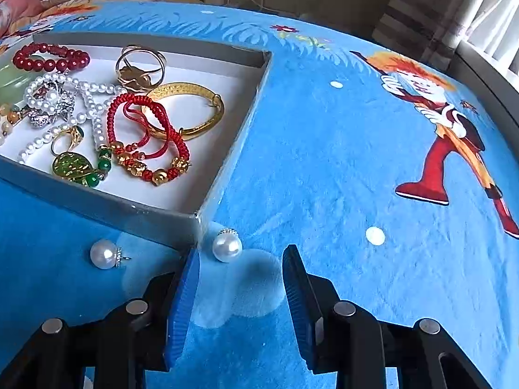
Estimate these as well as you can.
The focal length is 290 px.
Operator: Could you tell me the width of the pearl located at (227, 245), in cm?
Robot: 1.4 centimetres
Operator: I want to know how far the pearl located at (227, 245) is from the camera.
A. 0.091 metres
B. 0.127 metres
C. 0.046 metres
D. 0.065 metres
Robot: B
